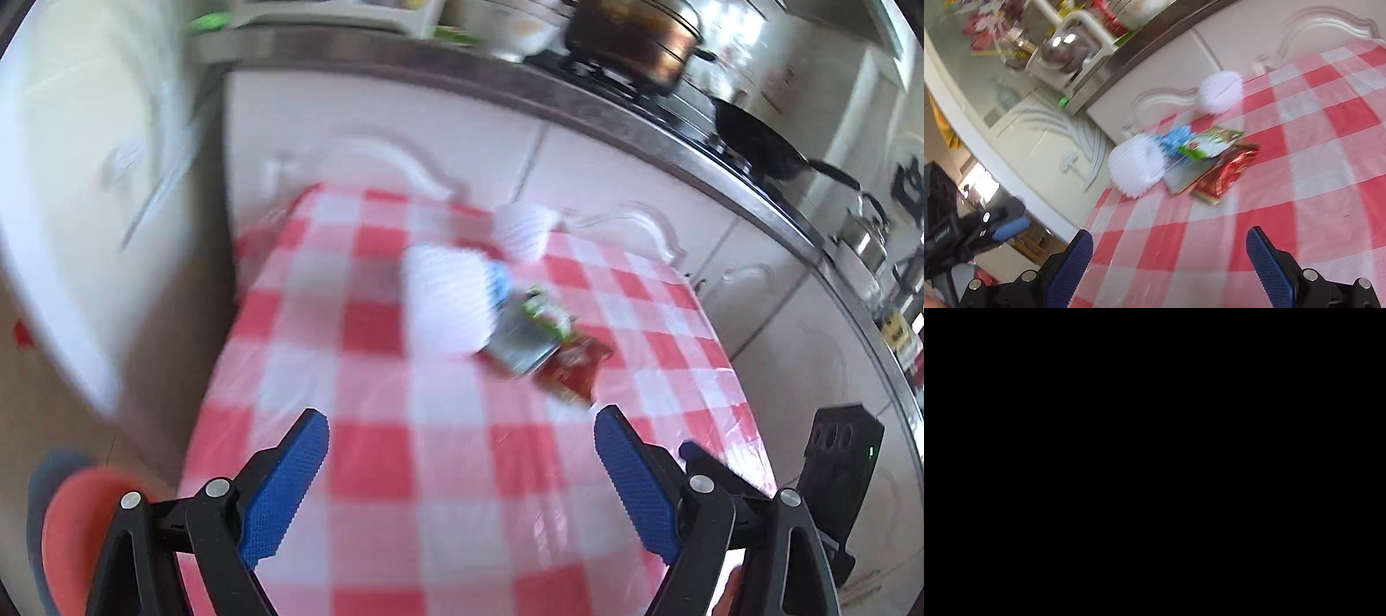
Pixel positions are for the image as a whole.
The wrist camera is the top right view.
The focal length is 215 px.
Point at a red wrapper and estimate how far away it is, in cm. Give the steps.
Pixel: (1227, 172)
Opposite edges: (1201, 199), (1251, 143)
Apparent size = √((1251 − 1201)² + (199 − 143)²) = 75 px
Physical size ≈ 8.0 cm
Distance = focal length × physical size / apparent size = 215 × 8.0 / 75 = 22.9 cm
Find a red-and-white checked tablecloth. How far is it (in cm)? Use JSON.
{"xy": [1329, 210], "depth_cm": 12.5}
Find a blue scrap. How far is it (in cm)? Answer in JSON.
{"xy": [1175, 139], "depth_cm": 30.1}
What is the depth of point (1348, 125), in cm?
15.4
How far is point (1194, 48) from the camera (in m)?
0.366
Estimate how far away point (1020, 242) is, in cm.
195.4
